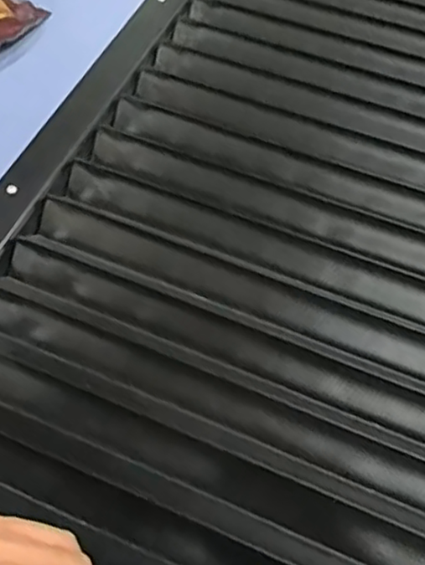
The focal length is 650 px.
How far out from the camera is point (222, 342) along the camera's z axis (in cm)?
45.1

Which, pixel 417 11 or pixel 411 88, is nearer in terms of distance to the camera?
pixel 411 88

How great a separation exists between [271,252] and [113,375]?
0.157 meters

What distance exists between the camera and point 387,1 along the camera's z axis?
26.50 inches

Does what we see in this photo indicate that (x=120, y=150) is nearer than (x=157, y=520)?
No

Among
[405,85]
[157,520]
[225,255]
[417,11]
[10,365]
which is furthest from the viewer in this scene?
[417,11]

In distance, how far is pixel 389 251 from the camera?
1.630 feet

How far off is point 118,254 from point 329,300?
0.159 metres

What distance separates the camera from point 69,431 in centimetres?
41.5

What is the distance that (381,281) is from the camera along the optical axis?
48.7cm

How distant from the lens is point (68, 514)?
0.393 meters

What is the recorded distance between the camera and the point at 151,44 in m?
0.620

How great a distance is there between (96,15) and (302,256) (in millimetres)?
333

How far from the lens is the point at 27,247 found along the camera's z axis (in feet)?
1.574

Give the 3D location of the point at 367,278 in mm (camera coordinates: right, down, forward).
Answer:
(114, -3, 489)

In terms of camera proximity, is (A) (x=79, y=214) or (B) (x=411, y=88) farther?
(B) (x=411, y=88)

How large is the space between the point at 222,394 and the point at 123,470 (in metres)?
0.080

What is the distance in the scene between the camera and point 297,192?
1.722ft

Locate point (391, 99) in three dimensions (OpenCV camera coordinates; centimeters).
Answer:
(16.0, -16.4, 59.1)

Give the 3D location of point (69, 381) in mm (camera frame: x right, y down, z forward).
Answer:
(-95, 66, 428)

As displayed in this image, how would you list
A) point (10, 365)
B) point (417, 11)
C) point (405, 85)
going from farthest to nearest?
1. point (417, 11)
2. point (405, 85)
3. point (10, 365)

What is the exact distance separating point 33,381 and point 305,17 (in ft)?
1.483

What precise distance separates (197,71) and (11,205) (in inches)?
8.92
